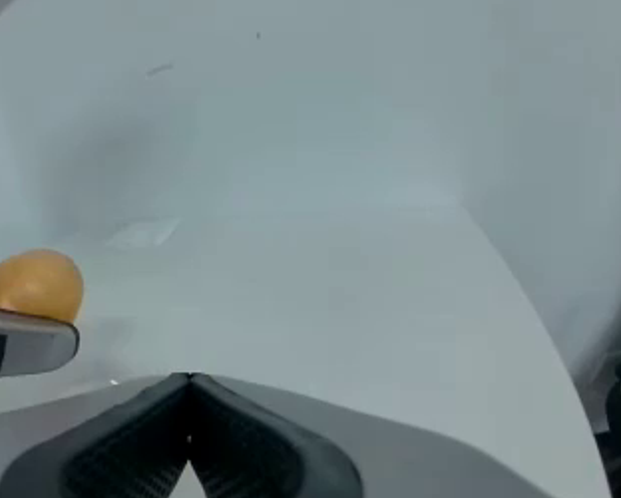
the point at (267, 335) to the point at (391, 345) straight line (cm):
10.9
estimated depth of the point at (287, 60) (cm):
38.8
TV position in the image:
not in frame
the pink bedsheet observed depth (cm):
not visible
